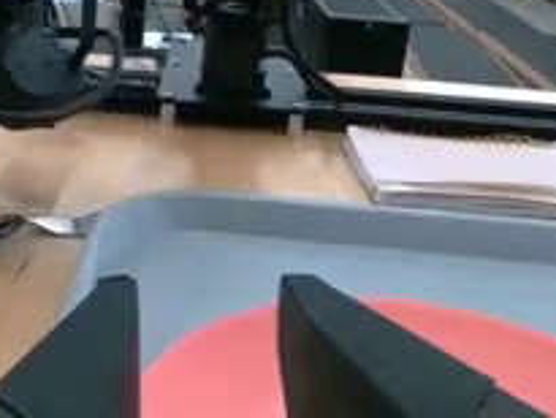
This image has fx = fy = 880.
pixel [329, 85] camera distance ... 31.9 inches.
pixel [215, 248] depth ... 21.0 inches.
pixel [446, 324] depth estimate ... 17.8 inches.
